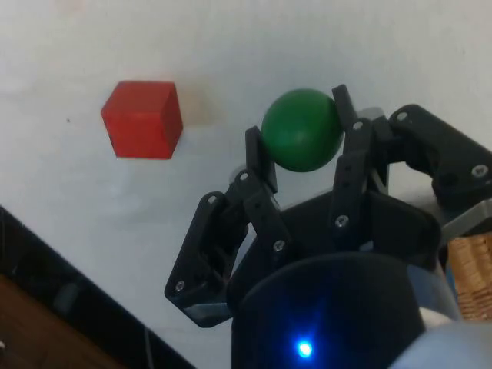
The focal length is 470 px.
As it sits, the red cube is 50 mm tall.
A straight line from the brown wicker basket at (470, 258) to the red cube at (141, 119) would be 363 mm long.
